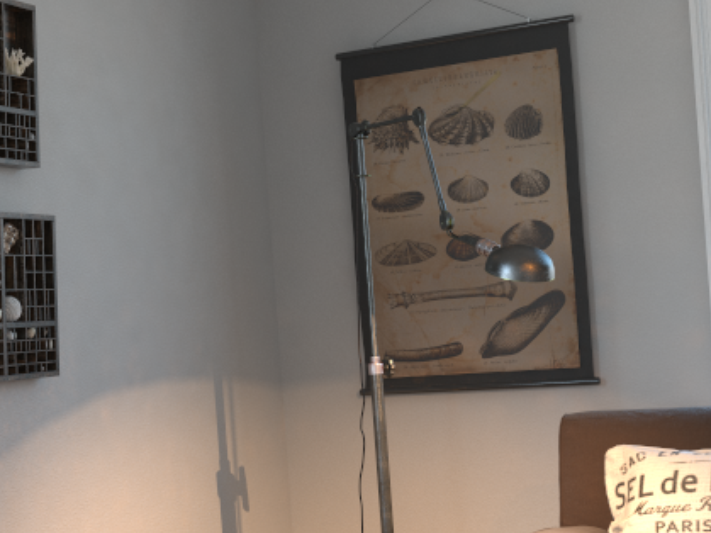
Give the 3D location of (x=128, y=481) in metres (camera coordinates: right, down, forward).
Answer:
(-0.64, 0.60, 4.18)

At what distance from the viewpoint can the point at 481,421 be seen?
4884 millimetres

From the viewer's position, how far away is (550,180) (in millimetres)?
4764

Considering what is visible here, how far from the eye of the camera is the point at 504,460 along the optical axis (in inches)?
191

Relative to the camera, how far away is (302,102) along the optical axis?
5135 mm

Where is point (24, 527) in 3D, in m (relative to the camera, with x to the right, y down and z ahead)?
(-0.83, 0.66, 3.71)

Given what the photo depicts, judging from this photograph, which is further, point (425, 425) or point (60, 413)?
point (425, 425)

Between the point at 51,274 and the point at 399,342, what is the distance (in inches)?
58.9

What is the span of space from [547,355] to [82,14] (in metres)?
1.77

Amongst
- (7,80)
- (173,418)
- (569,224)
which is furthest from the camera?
(569,224)

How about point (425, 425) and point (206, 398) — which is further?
point (425, 425)

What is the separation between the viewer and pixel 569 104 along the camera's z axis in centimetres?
475

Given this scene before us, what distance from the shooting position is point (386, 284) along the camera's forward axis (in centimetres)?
497

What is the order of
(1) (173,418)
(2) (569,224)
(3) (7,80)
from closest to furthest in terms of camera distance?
(3) (7,80) → (1) (173,418) → (2) (569,224)

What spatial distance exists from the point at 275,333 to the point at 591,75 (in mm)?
1337

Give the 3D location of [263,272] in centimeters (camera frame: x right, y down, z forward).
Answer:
(-31, 2, 510)

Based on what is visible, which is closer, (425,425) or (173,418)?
(173,418)

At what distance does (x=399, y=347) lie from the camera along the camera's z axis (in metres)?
4.97

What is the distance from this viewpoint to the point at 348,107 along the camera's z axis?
5020 millimetres

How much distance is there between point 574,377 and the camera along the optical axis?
4733 mm

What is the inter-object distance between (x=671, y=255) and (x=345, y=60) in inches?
48.5

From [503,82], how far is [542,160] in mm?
278

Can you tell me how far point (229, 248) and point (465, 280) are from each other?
76 centimetres
